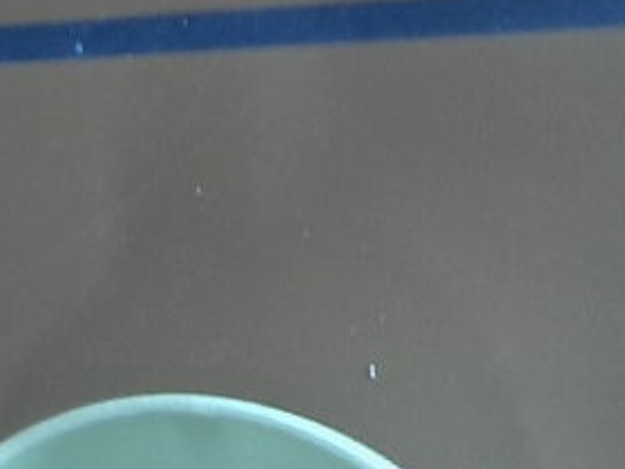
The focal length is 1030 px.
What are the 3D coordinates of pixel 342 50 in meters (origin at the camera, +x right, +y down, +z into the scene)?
(0.007, -0.043, 0.236)

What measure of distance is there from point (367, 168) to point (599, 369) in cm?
6.6

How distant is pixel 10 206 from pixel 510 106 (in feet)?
0.403

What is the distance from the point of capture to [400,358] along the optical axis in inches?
9.10

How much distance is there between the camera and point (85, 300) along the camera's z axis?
9.81 inches

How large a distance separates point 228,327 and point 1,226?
0.063 metres

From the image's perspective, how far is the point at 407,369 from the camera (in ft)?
0.756

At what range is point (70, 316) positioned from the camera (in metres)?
0.250

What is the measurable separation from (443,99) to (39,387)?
4.60 inches

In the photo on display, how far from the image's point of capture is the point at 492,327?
8.92 inches

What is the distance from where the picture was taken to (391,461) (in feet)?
0.757

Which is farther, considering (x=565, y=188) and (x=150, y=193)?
(x=150, y=193)

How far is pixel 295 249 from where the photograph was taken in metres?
0.237

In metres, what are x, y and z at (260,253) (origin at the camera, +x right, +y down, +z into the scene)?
(-0.012, 0.004, 0.239)

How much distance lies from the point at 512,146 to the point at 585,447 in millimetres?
65

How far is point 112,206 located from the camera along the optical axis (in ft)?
0.814

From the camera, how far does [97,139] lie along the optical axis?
25.0 centimetres

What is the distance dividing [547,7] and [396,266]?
6.7cm

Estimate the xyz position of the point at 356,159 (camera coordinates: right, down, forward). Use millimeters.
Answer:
(10, -17, 234)
